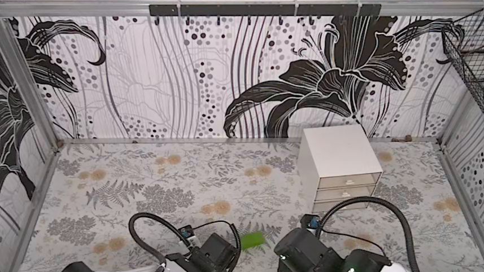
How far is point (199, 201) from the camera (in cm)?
110.5
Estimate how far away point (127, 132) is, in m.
1.254
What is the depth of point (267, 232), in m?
1.033
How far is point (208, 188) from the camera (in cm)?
113.0
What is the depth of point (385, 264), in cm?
57.1
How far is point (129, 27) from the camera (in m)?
0.998
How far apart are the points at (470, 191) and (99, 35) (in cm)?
108.1
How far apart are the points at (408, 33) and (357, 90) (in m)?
0.195
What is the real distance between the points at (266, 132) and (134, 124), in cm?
39.8
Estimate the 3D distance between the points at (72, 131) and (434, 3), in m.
1.027
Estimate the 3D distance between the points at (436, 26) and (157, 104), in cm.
74.3
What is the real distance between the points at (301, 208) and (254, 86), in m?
0.357
